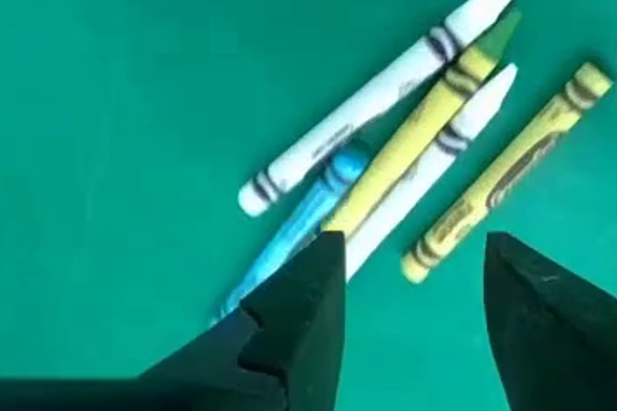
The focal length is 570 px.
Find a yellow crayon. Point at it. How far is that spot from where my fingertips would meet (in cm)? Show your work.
Where the fingertips would meet: at (427, 262), depth ≈ 10.9 cm
Yellow crayon: at (581, 92), depth ≈ 14.6 cm
Ahead = object depth - fingertip depth = 14.6 - 10.9 = 3.7 cm
Right of the fingertips ≈ 4.4 cm
Down from the fingertips ≈ -3.7 cm
Straight-line distance = √(ahead² + right² + down²) = √(3.7² + 4.4² + (-3.7)²) = 6.8 cm
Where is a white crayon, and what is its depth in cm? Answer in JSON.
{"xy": [470, 21], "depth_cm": 13.7}
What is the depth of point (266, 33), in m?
0.14
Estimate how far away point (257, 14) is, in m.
0.14
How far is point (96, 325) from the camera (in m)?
0.19
